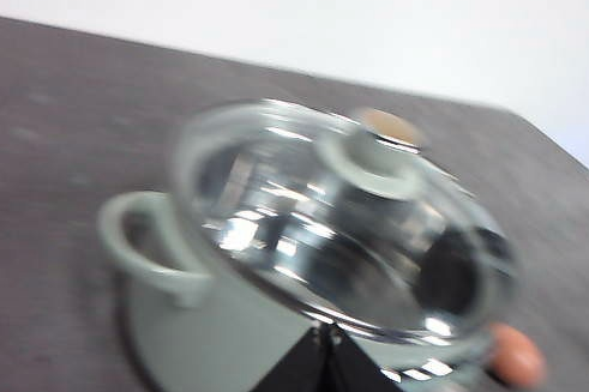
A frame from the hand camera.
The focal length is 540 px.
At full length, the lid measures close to 234 mm.
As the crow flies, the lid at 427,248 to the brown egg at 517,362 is 137 mm.
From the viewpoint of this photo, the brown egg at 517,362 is 473 mm away.
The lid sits 433 mm from the camera.
